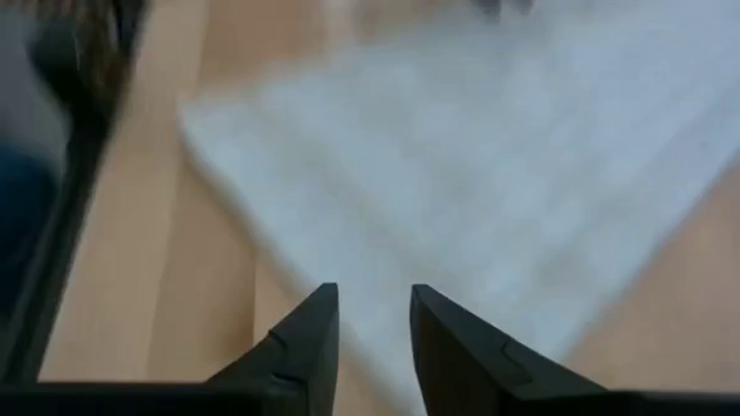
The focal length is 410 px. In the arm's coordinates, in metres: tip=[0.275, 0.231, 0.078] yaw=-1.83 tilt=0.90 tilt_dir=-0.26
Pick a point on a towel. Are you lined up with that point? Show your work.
Towel: pixel (502, 138)
Spot straight below the gripper: (360, 370)
Offset right in the image ≈ 0.094 m
Offset up in the image ≈ 0.145 m
Image right, in the arm's axes = (cos(yaw), sin(yaw)) = (cos(-1.83), sin(-1.83)) = (-0.256, -0.967)
Image up, in the arm's axes = (-sin(yaw), cos(yaw)) = (0.967, -0.256)
Move = offset right × image right + offset up × image up = 0.094 × (-0.256, -0.967) + 0.145 × (0.967, -0.256) = (0.116, -0.128) m
New position = tip + move = (0.275, 0.231) + (0.116, -0.128) = (0.391, 0.103) m
Distance to move = √(0.116² + (-0.128)²) = 0.173 m
Lined up (within 0.02 m)? 0.173 ≥ 0.02, so no
